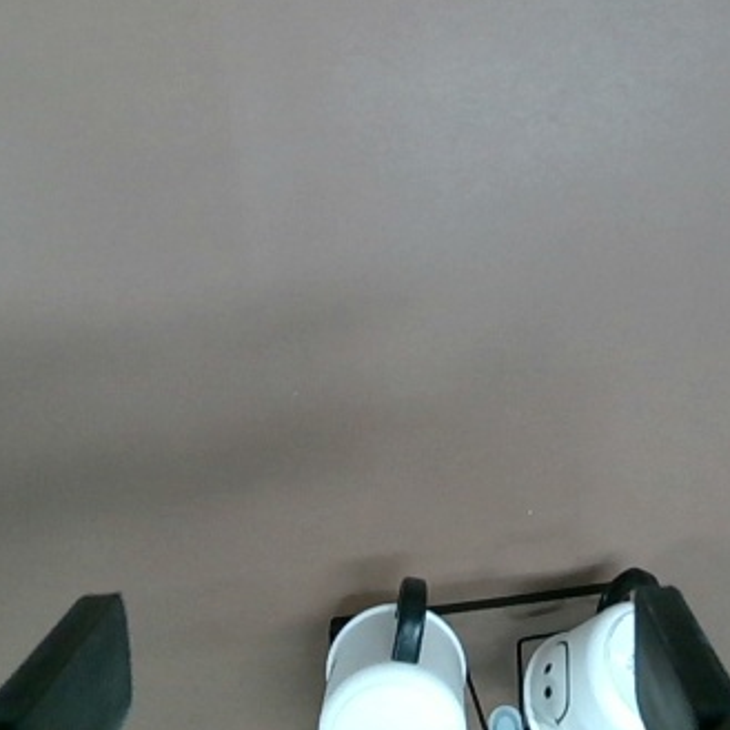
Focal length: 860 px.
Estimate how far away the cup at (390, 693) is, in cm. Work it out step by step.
Real size ≈ 8.0 cm
Endpoints: (327, 693), (462, 693)
Size in the image = 462 − 327 = 135 px
Distance = focal length × real size / size in the image = 860 × 8.0 / 135 = 51.0 cm
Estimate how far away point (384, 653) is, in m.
0.520
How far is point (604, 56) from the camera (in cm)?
59.6
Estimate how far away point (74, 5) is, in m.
0.577
